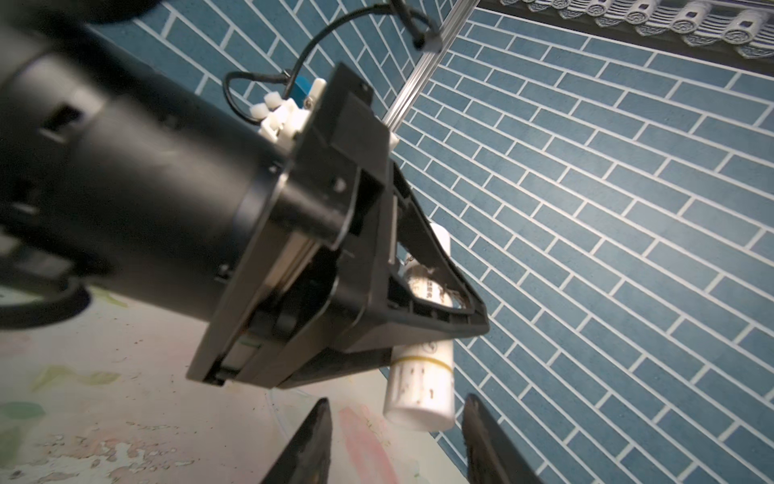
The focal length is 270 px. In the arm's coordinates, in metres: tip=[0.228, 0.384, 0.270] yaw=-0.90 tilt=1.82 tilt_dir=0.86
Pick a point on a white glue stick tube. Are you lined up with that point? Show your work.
White glue stick tube: pixel (422, 389)
Going straight down, the gripper lands at: (390, 409)
Error right in the image ≈ 0.005 m
Error up in the image ≈ 0.002 m
Image right, in the arm's axes = (cos(yaw), sin(yaw)) = (cos(-0.90), sin(-0.90)) = (0.622, -0.783)
Image up, in the arm's axes = (-sin(yaw), cos(yaw)) = (0.783, 0.622)
Move = error right × image right + error up × image up = 0.005 × (0.622, -0.783) + 0.002 × (0.783, 0.622) = (0.005, -0.003) m
New position = tip + move = (0.228, 0.384) + (0.005, -0.003) = (0.233, 0.381) m
Distance to move = √(0.005² + (-0.003)²) = 0.006 m
Lined up (within 0.02 m)? 0.006 < 0.02, so yes
